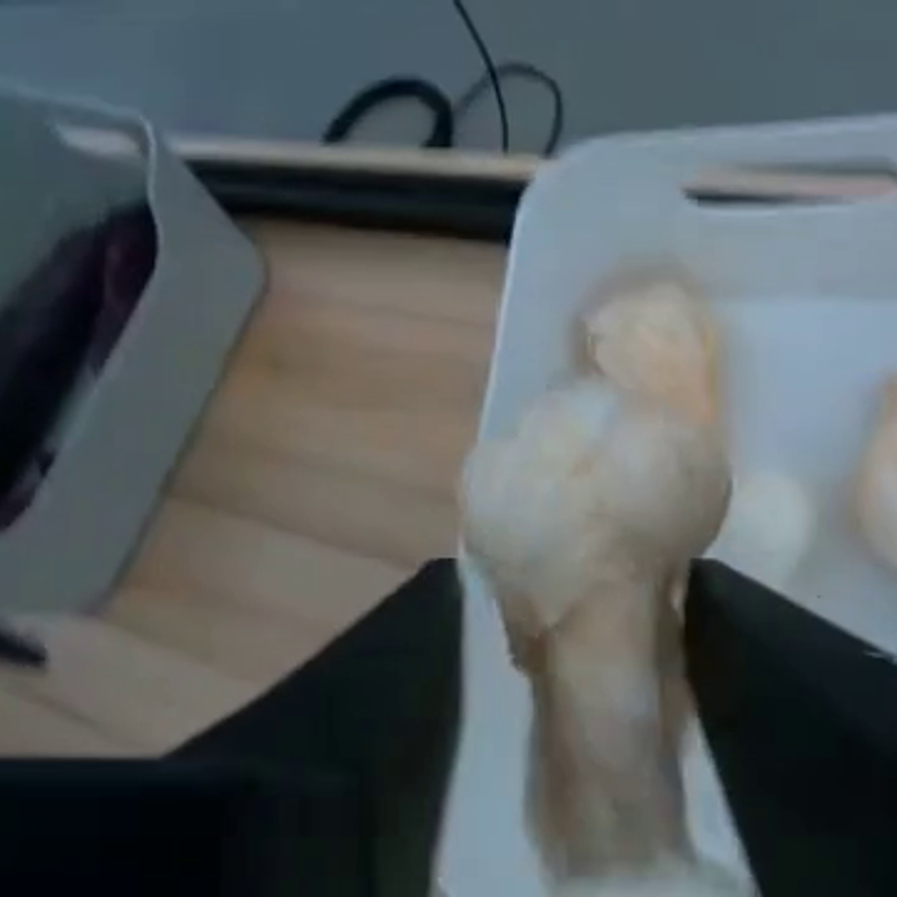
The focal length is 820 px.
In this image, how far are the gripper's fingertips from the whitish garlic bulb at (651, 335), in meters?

Roughly 0.153 metres

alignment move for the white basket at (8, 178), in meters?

Left 0.223 metres, then up 0.046 metres

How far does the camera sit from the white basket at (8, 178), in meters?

Roughly 0.342 metres

